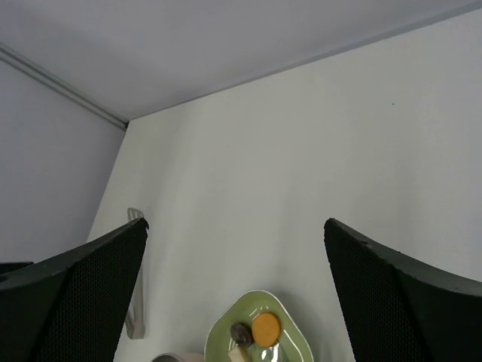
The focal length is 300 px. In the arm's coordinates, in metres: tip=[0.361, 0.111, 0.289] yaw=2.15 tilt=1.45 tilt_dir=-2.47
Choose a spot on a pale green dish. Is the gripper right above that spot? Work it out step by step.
Pale green dish: pixel (291, 348)
Where the gripper would land: (374, 300)
Error right in the image: about -0.112 m
Error up in the image: about -0.047 m
Image right, in the arm's axes = (cos(yaw), sin(yaw)) = (cos(2.15), sin(2.15)) = (-0.547, 0.837)
Image up, in the arm's axes = (-sin(yaw), cos(yaw)) = (-0.837, -0.547)
Move = error right * image right + error up * image up = -0.112 * (-0.547, 0.837) + (-0.047) * (-0.837, -0.547) = (0.101, -0.068) m
Target = tip + move = (0.361, 0.111) + (0.101, -0.068) = (0.462, 0.043) m
Length of the move = sqrt(0.101^2 + (-0.068)^2) = 0.122 m
Lined up (within 0.02 m)? 0.122 >= 0.02, so no
